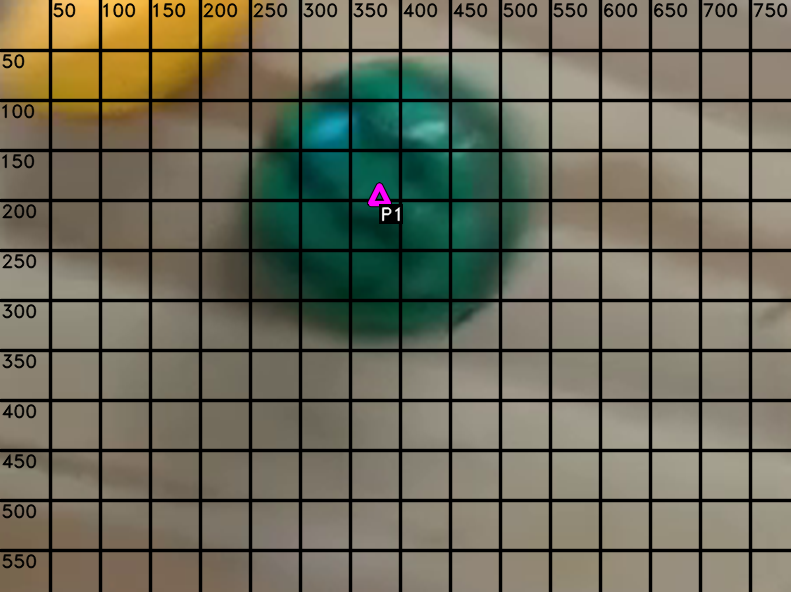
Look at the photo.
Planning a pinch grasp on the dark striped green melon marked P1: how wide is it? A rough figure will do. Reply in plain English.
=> That'd be about 61mm.
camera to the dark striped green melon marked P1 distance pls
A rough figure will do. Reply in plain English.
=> It's roughly 243mm from the lens.
